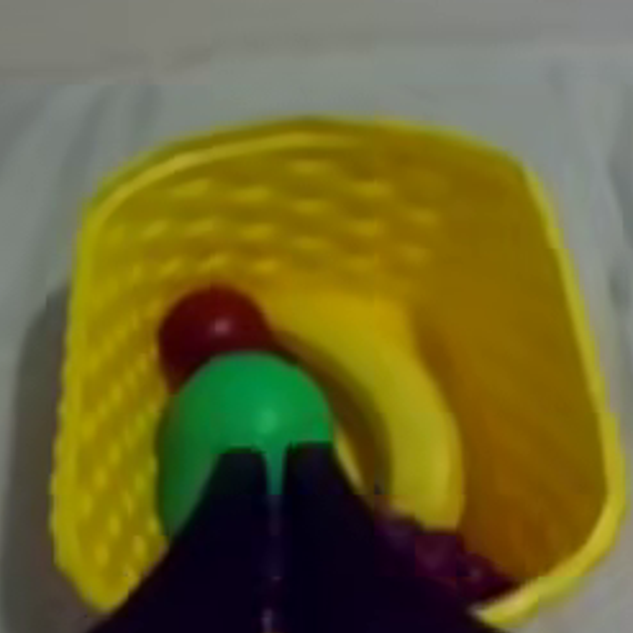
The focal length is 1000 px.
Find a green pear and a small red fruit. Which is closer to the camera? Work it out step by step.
Green pear: pixel (237, 408), depth: about 39.1 cm
Small red fruit: pixel (211, 329), depth: about 43.6 cm
Depths: 39.1 < 43.6
Answer: green pear
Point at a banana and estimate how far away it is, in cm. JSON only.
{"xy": [403, 408], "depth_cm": 41.3}
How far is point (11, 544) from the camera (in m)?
0.420
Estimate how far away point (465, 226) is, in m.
0.433
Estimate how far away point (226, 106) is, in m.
0.612
